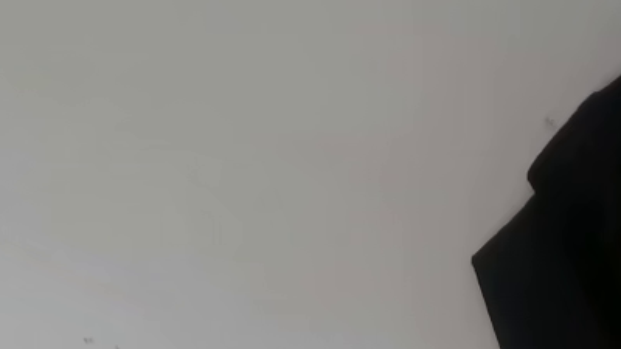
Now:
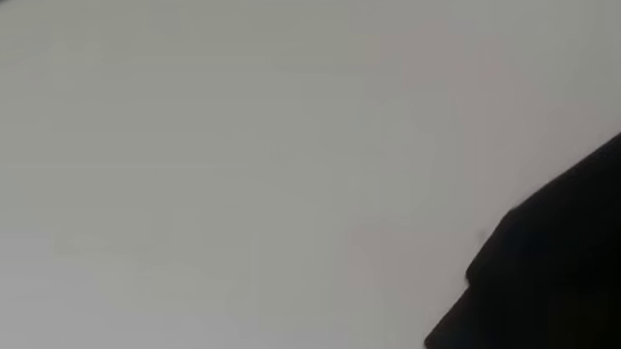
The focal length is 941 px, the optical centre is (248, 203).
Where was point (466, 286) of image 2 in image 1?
[529, 193]
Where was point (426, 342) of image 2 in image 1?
[473, 261]
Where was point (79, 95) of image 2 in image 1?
out of view
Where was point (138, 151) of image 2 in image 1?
out of view
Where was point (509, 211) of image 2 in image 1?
[591, 95]
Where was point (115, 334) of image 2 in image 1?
[65, 239]
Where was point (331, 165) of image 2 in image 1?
[351, 25]
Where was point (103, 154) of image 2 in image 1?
[47, 1]
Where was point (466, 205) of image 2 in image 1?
[529, 84]
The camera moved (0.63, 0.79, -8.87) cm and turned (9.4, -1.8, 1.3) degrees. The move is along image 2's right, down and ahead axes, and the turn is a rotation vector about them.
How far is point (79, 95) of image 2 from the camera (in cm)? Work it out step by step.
Match in image 1: out of view, so can't triangulate
Depth ≈ 40.2 cm
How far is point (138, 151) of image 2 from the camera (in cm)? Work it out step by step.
Match in image 1: out of view, so can't triangulate
Depth ≈ 39.2 cm
